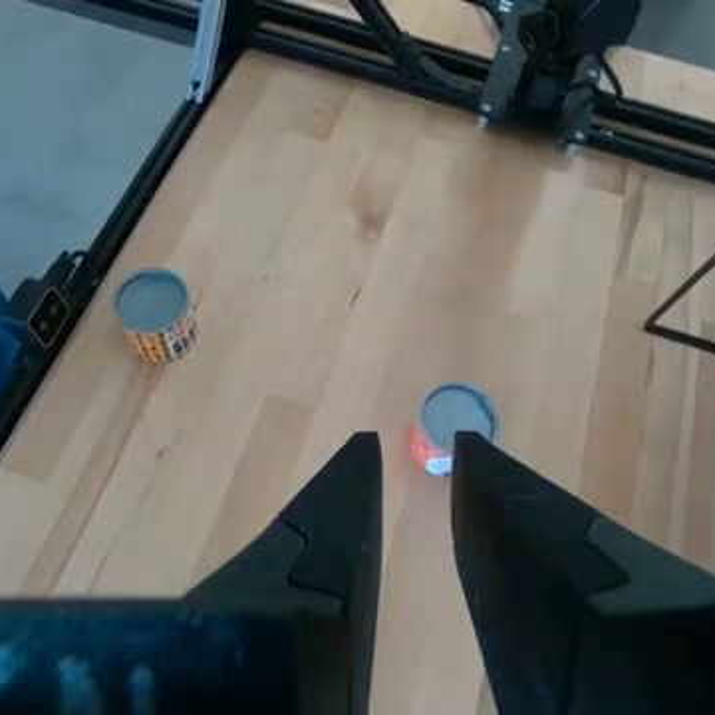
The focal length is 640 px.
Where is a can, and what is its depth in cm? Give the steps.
Position in the image: (153, 298)
Edges: (143, 269), (166, 359)
Size in pixels = √((166 - 143)² + (359 - 269)²) = 93 px
Actual size ≈ 8.2 cm
Distance from the camera = focal length · actual size / size in pixels = 640 · 8.2 / 93 = 56.4 cm
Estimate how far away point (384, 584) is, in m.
0.507
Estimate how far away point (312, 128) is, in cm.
72.3
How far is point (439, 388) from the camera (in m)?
0.528
